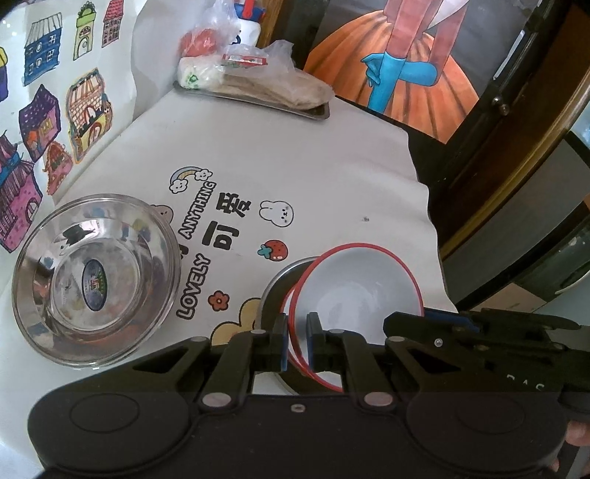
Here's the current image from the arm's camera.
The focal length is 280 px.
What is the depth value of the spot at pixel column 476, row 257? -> 85.9 centimeters
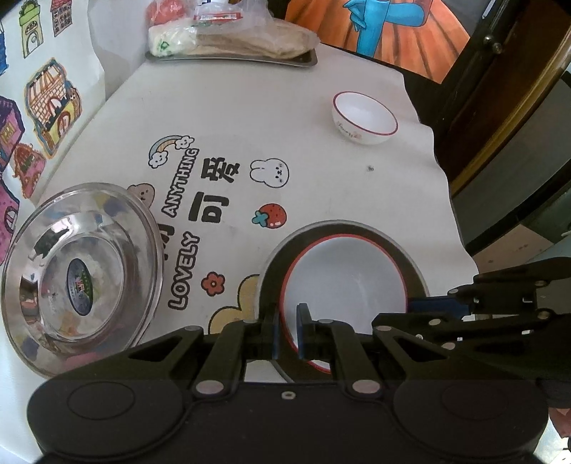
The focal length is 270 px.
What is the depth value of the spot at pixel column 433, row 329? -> 12.1 centimeters
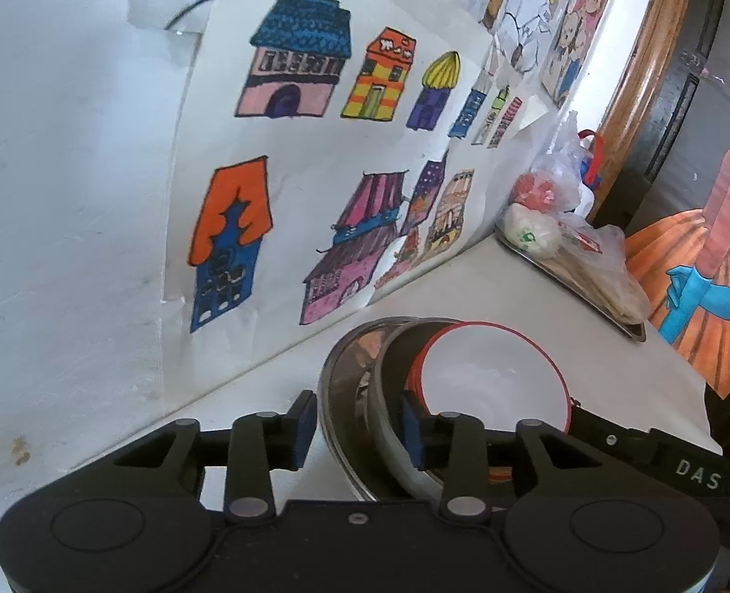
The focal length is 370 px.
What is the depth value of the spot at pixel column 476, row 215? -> 40.5 centimeters
